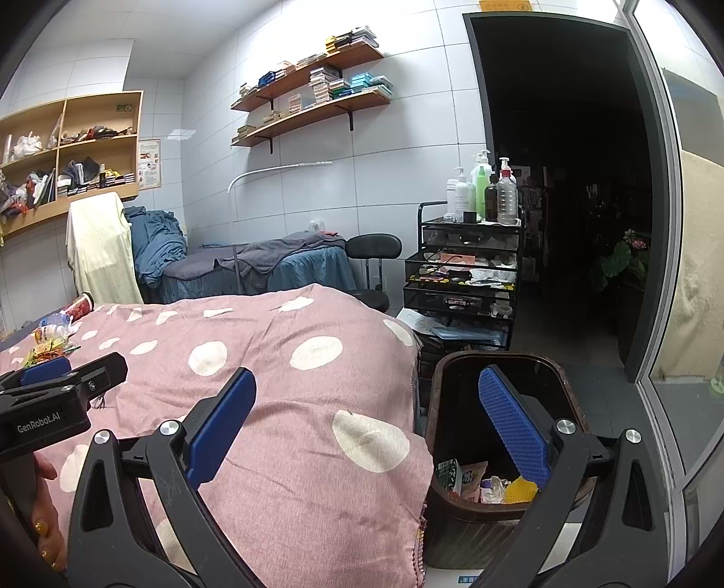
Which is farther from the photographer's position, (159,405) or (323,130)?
(323,130)

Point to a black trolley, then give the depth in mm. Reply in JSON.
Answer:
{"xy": [466, 281], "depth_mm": 722}

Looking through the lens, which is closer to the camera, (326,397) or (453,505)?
(453,505)

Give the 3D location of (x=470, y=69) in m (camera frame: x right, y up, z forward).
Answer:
(0.508, 1.092, 0.970)

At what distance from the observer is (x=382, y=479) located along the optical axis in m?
0.184

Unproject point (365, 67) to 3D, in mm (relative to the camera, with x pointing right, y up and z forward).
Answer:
(-9, 1285, 1211)

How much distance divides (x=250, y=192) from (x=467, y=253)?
1.782 metres

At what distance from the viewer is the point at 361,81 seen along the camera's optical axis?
1097 millimetres

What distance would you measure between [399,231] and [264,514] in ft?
4.654

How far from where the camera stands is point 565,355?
1.443m

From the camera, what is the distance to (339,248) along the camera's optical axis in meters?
1.412

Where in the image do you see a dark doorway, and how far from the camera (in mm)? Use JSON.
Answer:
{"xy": [566, 181], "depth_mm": 2362}

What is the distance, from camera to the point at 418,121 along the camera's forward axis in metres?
1.202

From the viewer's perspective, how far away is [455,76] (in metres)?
1.021

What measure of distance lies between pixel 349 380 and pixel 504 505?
0.208m

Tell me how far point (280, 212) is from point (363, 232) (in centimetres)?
67.6

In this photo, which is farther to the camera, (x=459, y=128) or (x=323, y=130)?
(x=323, y=130)

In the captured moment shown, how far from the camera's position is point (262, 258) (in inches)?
42.90

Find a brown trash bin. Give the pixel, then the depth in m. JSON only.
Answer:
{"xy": [457, 511], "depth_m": 0.178}

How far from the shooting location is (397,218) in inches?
56.41
